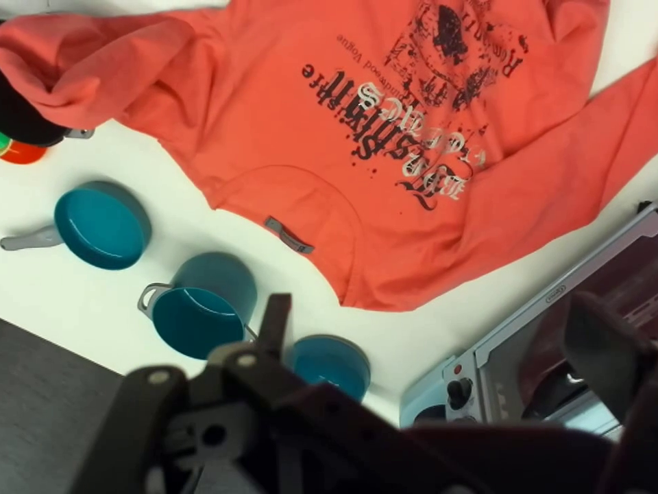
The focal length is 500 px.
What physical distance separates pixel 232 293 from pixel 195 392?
48.4 cm

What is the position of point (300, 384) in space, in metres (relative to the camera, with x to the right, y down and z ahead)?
(-0.006, 0.029, 0.106)

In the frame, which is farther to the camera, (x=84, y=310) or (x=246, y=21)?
(x=84, y=310)

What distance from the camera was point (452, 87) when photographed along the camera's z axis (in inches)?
18.68

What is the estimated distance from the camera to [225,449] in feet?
0.379

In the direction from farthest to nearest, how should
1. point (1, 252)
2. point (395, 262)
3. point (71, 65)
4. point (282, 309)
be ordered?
point (1, 252)
point (395, 262)
point (71, 65)
point (282, 309)

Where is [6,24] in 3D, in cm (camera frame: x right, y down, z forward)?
(-26.8, -18.5, 41.9)

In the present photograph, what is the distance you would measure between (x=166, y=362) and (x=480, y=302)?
46.6 cm

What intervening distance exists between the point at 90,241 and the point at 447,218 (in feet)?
1.458

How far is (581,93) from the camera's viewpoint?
46.2 centimetres

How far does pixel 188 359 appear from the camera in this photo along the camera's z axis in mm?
746

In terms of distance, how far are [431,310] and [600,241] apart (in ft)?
0.671

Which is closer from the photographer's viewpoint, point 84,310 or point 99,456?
point 99,456

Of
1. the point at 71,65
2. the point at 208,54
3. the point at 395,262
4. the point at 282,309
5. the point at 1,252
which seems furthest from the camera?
the point at 1,252

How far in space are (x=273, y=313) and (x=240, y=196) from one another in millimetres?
443

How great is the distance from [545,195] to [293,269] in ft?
0.986

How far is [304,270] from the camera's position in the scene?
62.6 cm

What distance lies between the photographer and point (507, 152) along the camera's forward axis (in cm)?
50.7

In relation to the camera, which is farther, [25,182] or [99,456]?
[25,182]

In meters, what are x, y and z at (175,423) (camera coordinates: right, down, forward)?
(-0.031, 0.036, 0.102)

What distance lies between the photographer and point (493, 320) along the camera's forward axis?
2.057 feet

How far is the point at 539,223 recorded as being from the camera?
541 mm

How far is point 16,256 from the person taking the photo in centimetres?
68.4
